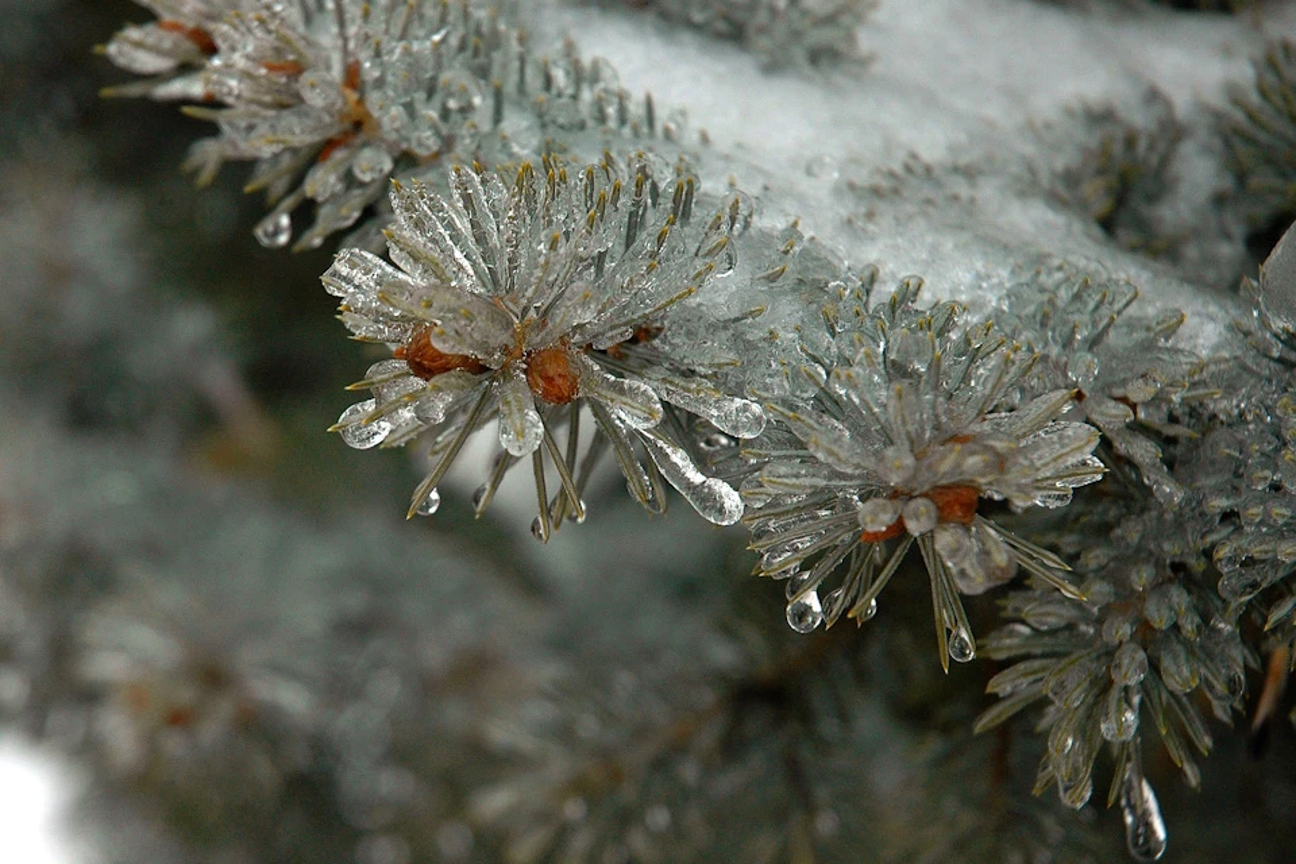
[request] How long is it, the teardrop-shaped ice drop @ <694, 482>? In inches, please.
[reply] 0.6in
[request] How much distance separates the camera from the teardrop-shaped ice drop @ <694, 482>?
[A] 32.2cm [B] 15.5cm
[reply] [B]
